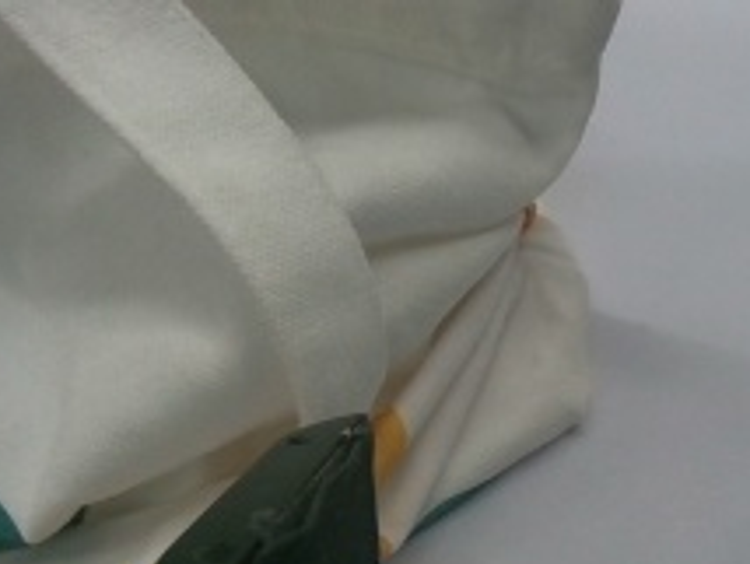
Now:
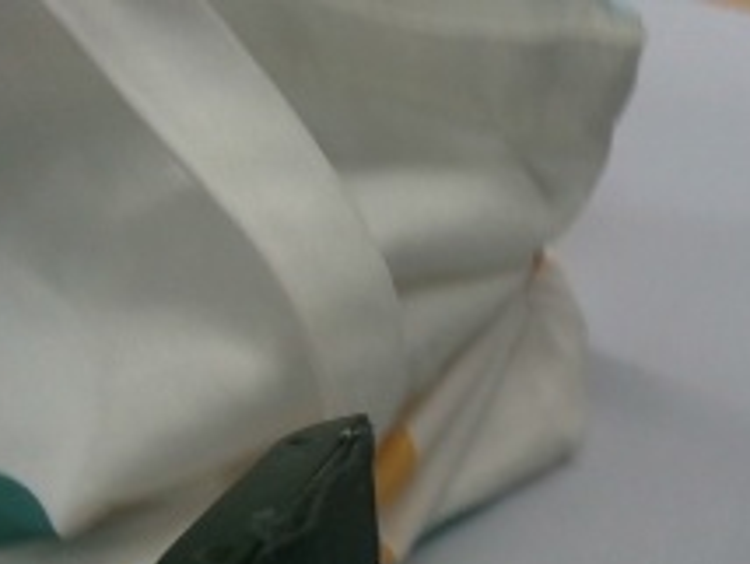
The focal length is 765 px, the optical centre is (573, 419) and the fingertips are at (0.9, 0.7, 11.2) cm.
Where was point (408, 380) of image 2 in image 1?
[389, 355]
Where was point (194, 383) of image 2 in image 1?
[156, 375]
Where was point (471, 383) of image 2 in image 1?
[464, 355]
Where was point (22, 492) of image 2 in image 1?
out of view
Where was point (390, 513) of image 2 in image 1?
[386, 503]
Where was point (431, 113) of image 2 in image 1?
[397, 59]
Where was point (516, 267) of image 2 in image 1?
[504, 223]
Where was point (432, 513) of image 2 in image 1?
[430, 497]
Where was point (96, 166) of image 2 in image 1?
[35, 143]
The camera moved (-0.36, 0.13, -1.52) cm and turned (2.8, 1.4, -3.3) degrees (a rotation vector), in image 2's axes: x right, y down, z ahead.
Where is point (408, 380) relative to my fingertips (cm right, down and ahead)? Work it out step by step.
Match in image 1: (389, 355)
Lens distortion: small
Without the rotation = (389, 355) rotated by (-2.8, -1.4, 3.3) degrees = (373, 381)
Disparity in x = 373 - 408 = -35 px
Pixels from centre = 373 - 573 = -200 px
Depth = (focal length * move right - pixels from centre * move ahead) / disparity = (765 * (-0.36) - (-200) * (-1.52)) / (-35) = (-275.4 - 304) / (-35) = -579.4 / (-35) = 16.6 cm
Right of the camera = (x - centre x) * depth / focal length = (408 - 573) * 16.6 / 765 = -3.6 cm
Down from the camera = (y - centre y) * depth / focal length = (380 - 419) * 16.6 / 765 = -0.8 cm
From the fingertips = (right, down, depth) - fingertips = (-3.6, -0.8, 16.6) - (0.9, 0.7, 11.2) = (-4.5, -1.5, 5.4) cm
Between the fingers? no
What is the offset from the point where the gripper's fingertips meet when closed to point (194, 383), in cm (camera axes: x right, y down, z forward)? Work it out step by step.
Match in image 1: (156, 375)
Lens distortion: small
Without the rotation = (156, 375) rotated by (-2.8, -1.4, 3.3) degrees = (135, 387)
Disparity in x = 135 - 194 = -59 px
Pixels from centre = 135 - 573 = -438 px
Depth = (focal length * move right - pixels from centre * move ahead) / disparity = (765 * (-0.36) - (-438) * (-1.52)) / (-59) = (-275.4 - 665.76) / (-59) = -941.16 / (-59) = 16.0 cm
Right of the camera = (x - centre x) * depth / focal length = (194 - 573) * 16.0 / 765 = -7.9 cm
Down from the camera = (y - centre y) * depth / focal length = (383 - 419) * 16.0 / 765 = -0.8 cm
From the fingertips = (right, down, depth) - fingertips = (-7.9, -0.8, 16.0) - (0.9, 0.7, 11.2) = (-8.8, -1.5, 4.8) cm
Between the fingers? no
